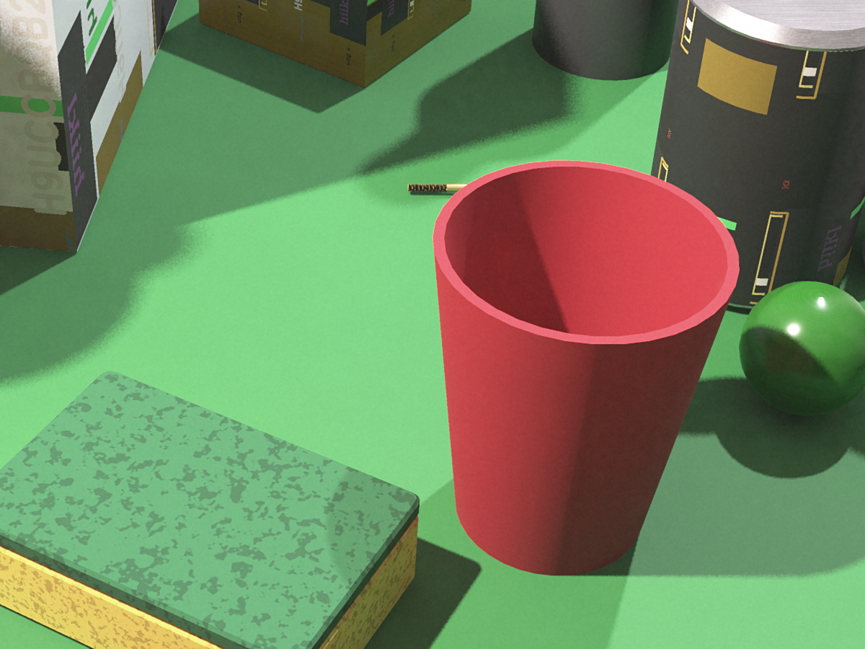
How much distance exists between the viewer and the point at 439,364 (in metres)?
0.543

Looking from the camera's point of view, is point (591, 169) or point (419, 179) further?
point (419, 179)

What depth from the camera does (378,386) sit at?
1.749 feet

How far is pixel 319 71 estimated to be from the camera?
683 millimetres

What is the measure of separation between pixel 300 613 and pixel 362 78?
12.14 inches

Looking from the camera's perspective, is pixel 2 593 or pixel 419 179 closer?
pixel 2 593

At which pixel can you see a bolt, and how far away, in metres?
(436, 187), 0.616 metres

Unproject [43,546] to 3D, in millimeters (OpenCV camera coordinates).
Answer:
(-101, 57, 429)

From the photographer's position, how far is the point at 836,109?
20.47 inches

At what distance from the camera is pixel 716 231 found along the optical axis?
0.444 metres

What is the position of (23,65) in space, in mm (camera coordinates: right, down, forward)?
(-132, -83, 532)

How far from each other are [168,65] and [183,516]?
0.290 meters

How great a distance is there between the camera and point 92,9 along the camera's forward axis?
0.570 metres

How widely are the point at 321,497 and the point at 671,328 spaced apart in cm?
10.7

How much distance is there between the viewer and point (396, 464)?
1.660 feet

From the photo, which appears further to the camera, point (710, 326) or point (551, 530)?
point (551, 530)

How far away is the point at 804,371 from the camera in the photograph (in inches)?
19.95

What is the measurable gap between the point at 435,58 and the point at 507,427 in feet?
0.974

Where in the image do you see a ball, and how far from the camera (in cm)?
(805, 348), 50.6 cm
